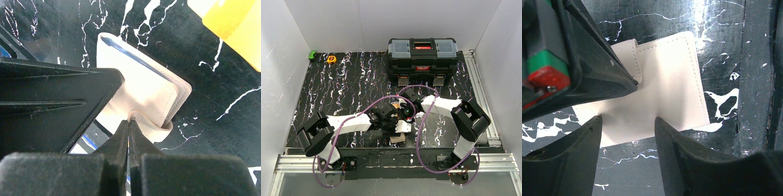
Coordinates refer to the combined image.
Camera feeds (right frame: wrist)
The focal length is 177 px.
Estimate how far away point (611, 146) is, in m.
0.176
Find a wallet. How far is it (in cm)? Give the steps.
Position in the image: (668, 89)
Edges: (626, 40), (647, 138)
Size in pixels = √((647 − 626)² + (138 − 40)²) = 100 px
Actual size ≈ 8.1 cm
Depth = focal length × actual size ÷ size in pixels = 177 × 8.1 ÷ 100 = 14.3 cm
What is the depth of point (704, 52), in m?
0.136
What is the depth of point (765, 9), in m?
0.129
